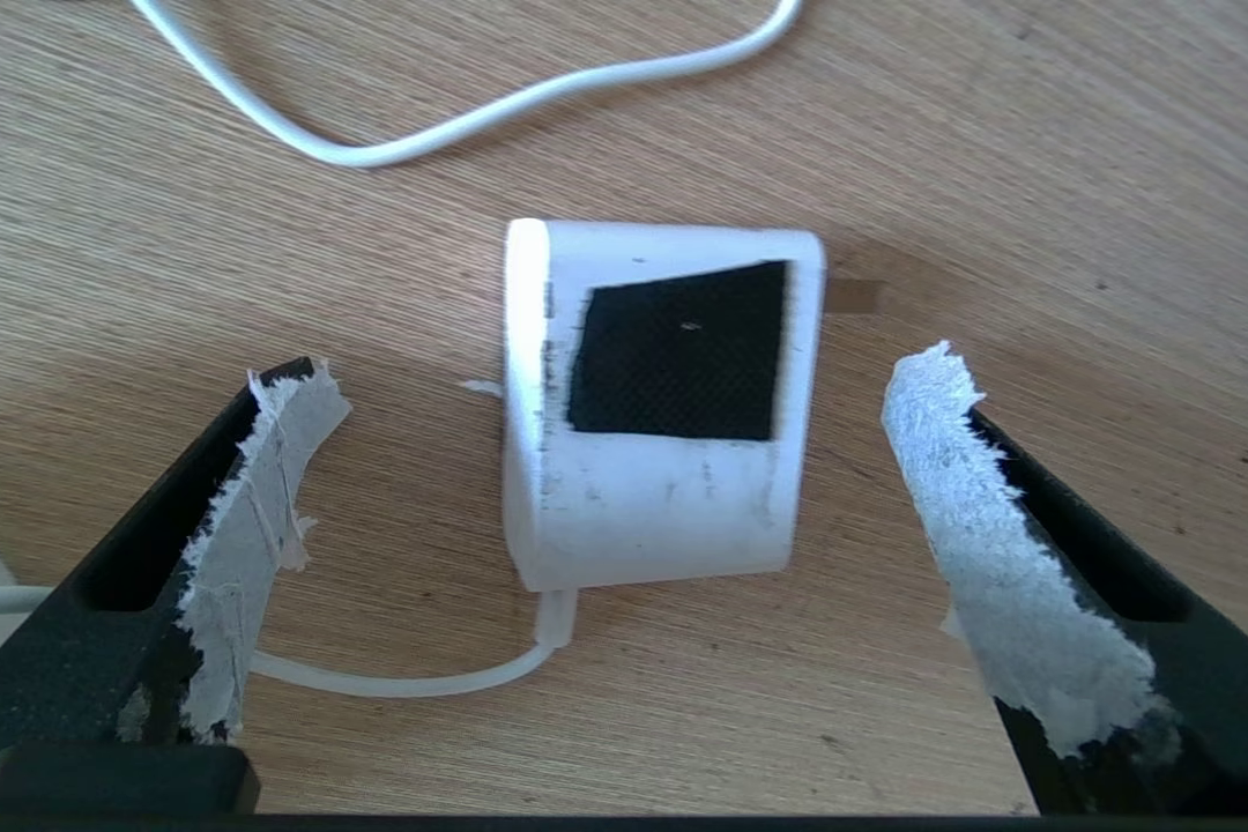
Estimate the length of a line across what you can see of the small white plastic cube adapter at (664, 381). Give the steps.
Actual size ≈ 5.8 cm
Opposite edges: (663, 579), (665, 225)
Apparent size = sqrt((665 - 663)^2 + (579 - 225)^2) = 354 px
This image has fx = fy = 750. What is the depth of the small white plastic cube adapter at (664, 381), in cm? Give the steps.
Distance from the camera = focal length * actual size / apparent size = 750 * 5.8 / 354 = 12.3 cm
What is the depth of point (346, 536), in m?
0.144
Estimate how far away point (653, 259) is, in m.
0.115
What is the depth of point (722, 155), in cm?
14.1
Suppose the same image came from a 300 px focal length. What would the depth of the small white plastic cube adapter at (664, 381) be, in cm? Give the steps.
Distance from the camera = focal length * actual size / apparent size = 300 * 5.8 / 354 = 4.9 cm
